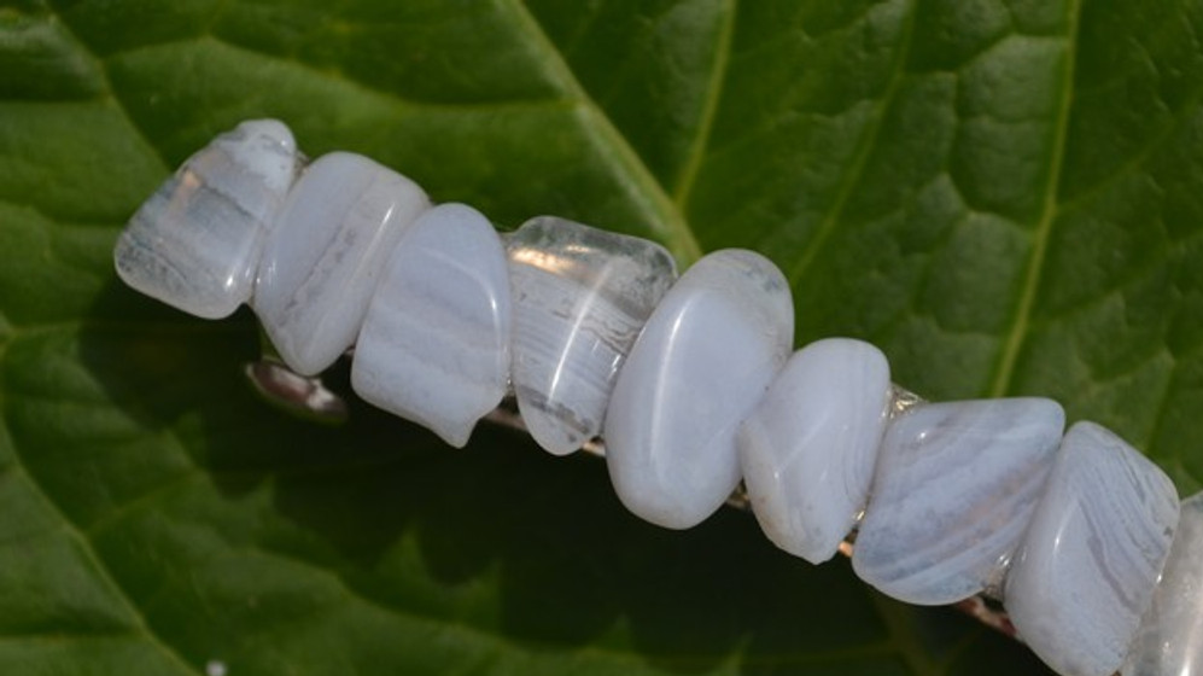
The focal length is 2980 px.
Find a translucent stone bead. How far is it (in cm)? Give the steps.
Pixel: (695, 389)
Endpoints: (643, 518), (754, 252)
Size in pixels = √((754 - 643)² + (518 - 252)²) = 288 px
Actual size ≈ 1.8 cm
Depth = focal length × actual size / size in pixels = 2980 × 1.8 / 288 = 18.6 cm
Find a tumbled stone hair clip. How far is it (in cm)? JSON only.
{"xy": [783, 436], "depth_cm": 18.4}
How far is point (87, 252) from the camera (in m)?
0.20
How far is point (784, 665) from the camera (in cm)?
19.8
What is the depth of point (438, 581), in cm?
20.1
